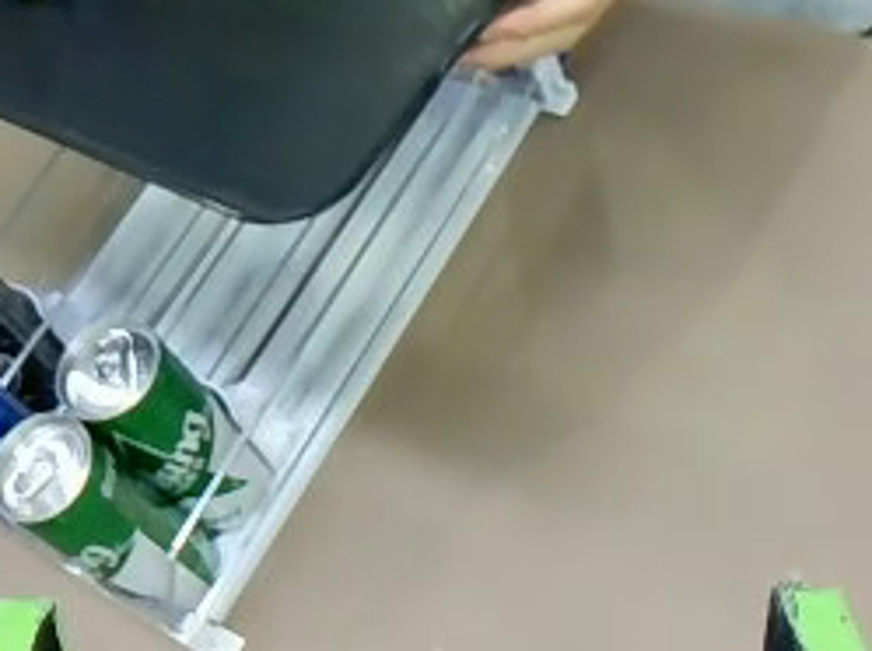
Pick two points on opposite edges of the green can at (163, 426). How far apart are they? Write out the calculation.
Actual size ≈ 5.0 cm
Edge pixels: (126, 466), (200, 387)
Size in the image = √((200 - 126)² + (466 - 387)²) = 108 px
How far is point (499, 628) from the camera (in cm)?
57.4
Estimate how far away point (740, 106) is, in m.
0.70
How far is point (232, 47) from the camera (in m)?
0.57
